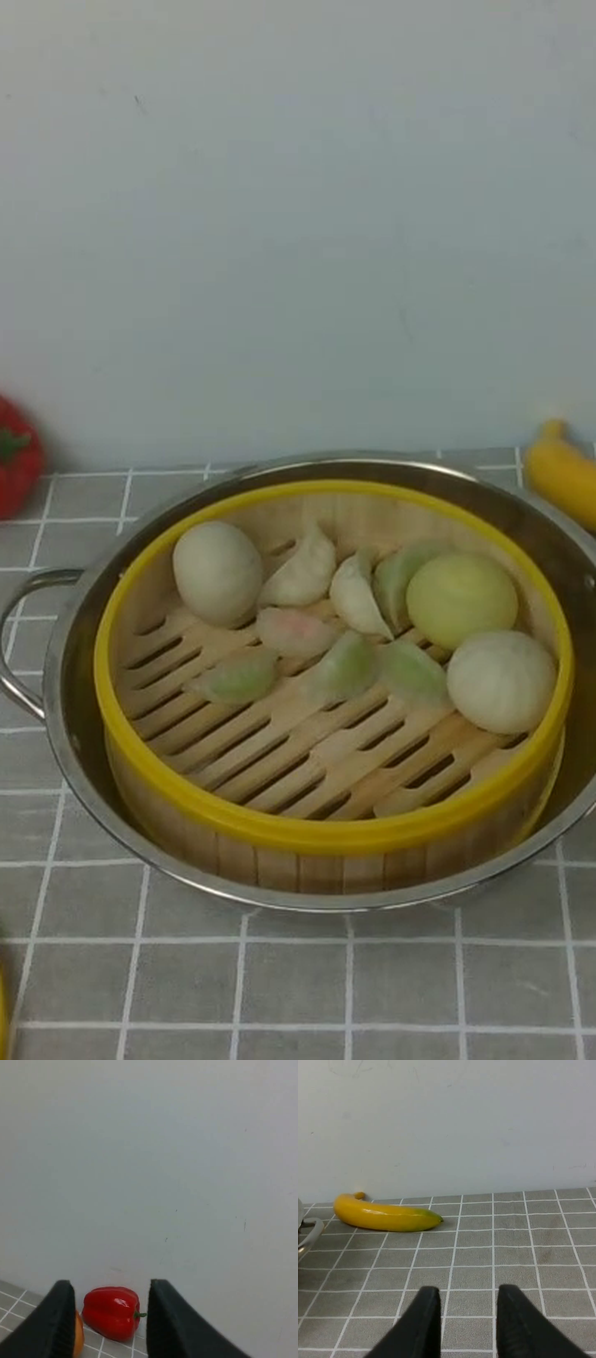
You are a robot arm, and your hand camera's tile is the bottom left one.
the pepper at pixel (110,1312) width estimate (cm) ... 8.7
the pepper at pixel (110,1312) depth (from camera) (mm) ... 523
